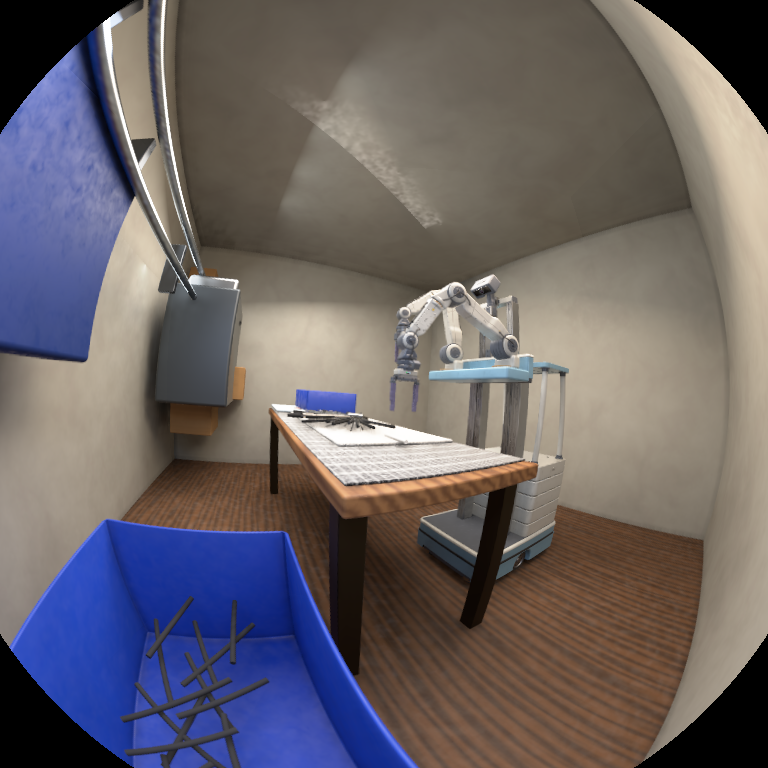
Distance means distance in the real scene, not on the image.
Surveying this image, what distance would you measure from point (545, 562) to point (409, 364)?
4.664 ft

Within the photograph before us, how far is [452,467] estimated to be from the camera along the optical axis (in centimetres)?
70.2

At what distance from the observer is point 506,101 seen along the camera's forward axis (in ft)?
2.71

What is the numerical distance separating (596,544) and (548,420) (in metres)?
1.29

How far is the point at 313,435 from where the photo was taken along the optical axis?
106.2cm

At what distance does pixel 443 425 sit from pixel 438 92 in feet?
11.77

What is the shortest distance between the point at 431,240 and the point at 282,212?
152.0 centimetres

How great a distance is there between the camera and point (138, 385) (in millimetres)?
1485

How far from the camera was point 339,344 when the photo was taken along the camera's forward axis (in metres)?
3.43

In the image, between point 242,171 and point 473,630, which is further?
point 242,171

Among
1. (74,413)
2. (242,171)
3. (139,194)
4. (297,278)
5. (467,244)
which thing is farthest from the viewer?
(297,278)

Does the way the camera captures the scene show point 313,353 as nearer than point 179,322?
No

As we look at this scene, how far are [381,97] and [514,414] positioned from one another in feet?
6.15

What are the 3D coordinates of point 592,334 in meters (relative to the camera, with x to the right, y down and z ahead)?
(1.831, -0.435, 1.918)

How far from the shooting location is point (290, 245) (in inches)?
109.49

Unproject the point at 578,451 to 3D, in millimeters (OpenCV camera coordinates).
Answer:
(1714, 595, 1966)

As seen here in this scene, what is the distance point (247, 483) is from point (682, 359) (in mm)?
3807

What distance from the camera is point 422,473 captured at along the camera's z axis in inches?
25.02

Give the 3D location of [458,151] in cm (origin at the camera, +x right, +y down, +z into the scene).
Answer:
(49.3, -153.9, 132.6)

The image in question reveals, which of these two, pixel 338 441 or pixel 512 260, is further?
pixel 512 260

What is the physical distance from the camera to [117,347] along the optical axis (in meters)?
1.10

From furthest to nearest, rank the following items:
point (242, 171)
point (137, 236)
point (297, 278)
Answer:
1. point (297, 278)
2. point (242, 171)
3. point (137, 236)

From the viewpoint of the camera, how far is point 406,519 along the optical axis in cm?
190.2
